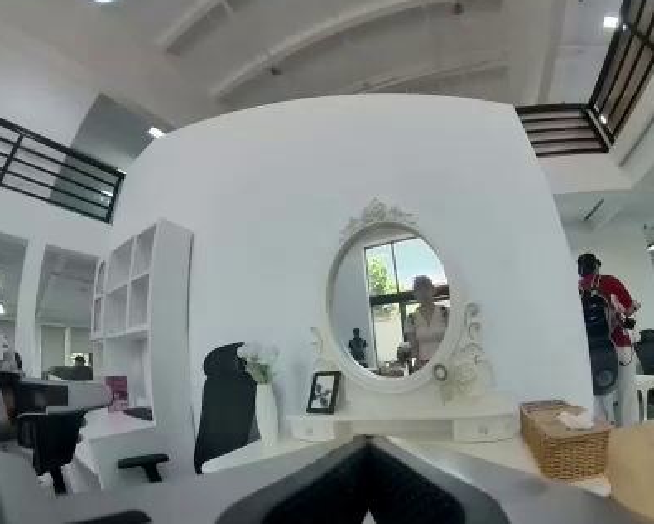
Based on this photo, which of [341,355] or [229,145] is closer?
[341,355]

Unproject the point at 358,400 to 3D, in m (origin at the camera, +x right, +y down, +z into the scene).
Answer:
(0.103, 0.493, 0.801)

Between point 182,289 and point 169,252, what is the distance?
23.7 cm

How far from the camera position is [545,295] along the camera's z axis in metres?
0.62

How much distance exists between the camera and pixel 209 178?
1.78 m

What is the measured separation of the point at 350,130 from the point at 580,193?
2420 mm

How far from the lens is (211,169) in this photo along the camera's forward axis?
1.80 m

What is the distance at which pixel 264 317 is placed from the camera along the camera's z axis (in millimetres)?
1172

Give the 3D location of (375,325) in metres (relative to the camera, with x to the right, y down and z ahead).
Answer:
(0.176, 0.234, 0.893)

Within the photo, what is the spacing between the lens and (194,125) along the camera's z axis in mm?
2272

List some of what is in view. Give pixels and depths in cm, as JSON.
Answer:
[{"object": "dressing table", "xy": [401, 431], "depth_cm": 62.6}]

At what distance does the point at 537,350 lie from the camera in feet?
1.91

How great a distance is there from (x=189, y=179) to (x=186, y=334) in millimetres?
1202

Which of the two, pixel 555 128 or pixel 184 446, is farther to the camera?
pixel 555 128

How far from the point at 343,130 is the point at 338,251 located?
2.223 feet

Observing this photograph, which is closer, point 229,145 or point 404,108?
point 404,108

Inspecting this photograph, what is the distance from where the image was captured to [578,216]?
7.340ft

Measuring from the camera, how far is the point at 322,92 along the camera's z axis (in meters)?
3.48
